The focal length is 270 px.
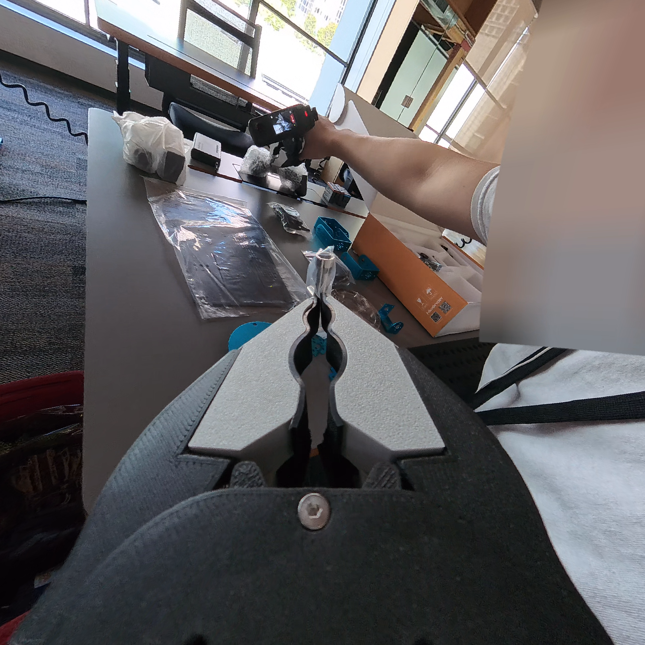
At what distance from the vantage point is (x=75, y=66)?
2.169 meters

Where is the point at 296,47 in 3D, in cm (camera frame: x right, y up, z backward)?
(-28.6, 298.3, -293.2)

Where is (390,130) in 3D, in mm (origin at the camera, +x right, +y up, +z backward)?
(194, 551, -777)

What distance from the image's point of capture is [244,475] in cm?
5.9

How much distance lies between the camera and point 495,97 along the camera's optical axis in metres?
4.228

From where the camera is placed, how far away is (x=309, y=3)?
8.930ft

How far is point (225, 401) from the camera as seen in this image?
3.02 inches

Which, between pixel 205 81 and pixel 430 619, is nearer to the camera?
pixel 430 619

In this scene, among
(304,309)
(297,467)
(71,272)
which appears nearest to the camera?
(304,309)

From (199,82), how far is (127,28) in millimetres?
268

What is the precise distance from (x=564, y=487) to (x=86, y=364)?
14.02 inches

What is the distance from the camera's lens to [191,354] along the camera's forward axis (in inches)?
10.11

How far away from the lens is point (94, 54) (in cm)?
217.1

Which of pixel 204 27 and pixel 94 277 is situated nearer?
pixel 94 277

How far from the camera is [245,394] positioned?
0.079 meters

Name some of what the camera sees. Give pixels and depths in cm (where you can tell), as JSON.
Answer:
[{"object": "clear plastic bag", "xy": [226, 258]}, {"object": "tabletop", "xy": [140, 297], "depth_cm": 27.6}, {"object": "orange box", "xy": [411, 279], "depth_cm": 51.4}, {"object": "clear plastic packet", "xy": [322, 269]}, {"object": "white crumpled bag", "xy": [149, 143], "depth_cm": 42.1}]

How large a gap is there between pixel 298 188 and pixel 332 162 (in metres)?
3.164

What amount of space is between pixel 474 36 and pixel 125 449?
473.6 centimetres
